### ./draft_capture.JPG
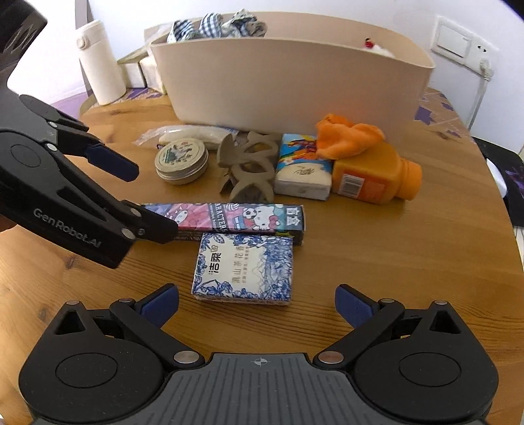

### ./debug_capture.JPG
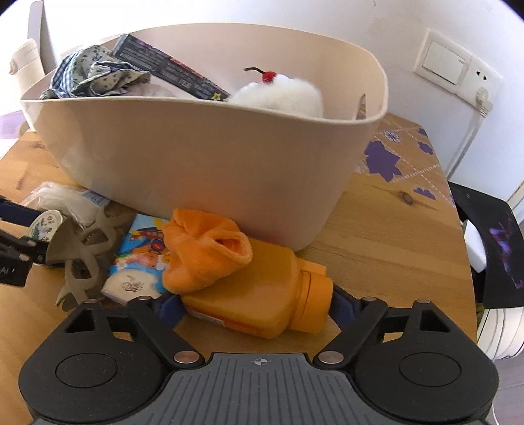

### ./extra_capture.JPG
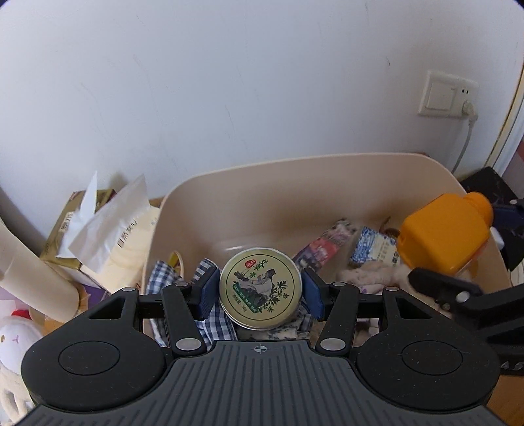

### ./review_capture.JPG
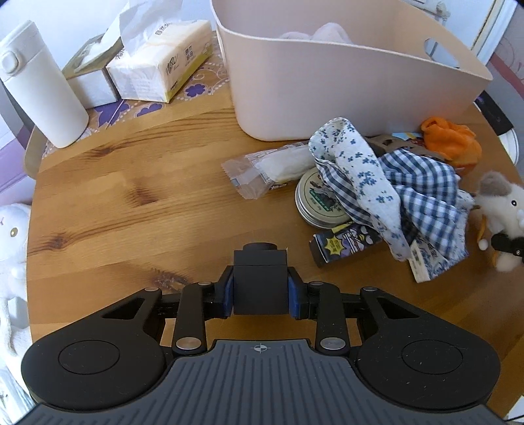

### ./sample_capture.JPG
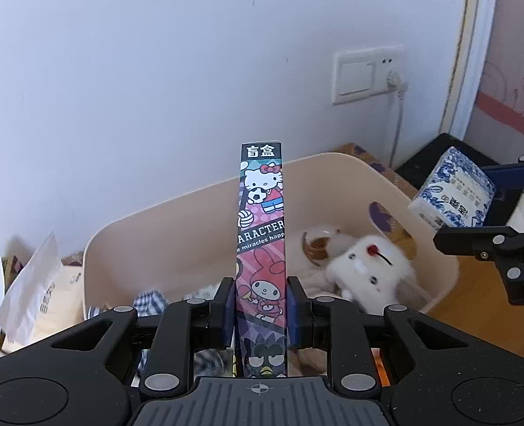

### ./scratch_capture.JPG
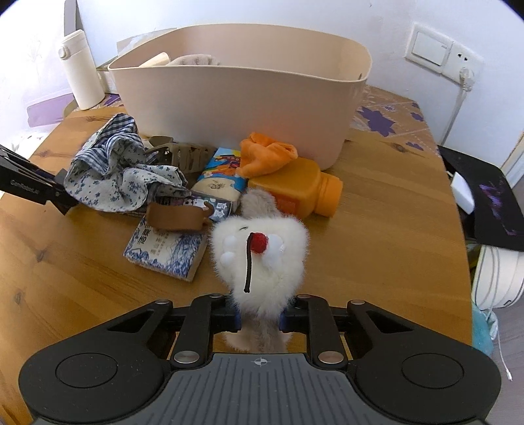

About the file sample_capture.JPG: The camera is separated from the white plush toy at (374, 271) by 10.7 inches.
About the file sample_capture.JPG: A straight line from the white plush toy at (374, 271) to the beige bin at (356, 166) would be 5.4 inches long.
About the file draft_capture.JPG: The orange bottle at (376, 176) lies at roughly 6.8 inches from the camera.
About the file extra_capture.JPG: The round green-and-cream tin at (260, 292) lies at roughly 4.8 inches from the camera.
